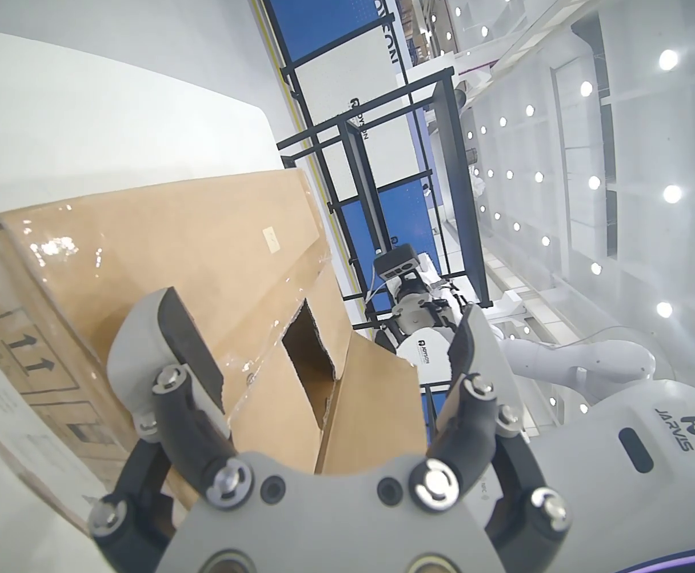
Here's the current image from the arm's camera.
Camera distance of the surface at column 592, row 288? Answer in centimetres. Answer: 417.9
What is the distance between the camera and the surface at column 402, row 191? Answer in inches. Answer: 115.3
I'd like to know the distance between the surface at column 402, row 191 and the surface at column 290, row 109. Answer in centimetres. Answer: 136.3
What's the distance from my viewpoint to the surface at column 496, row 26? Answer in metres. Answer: 3.815
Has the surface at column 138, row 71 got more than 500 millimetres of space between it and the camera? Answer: No
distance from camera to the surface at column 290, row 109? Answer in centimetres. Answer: 261.4
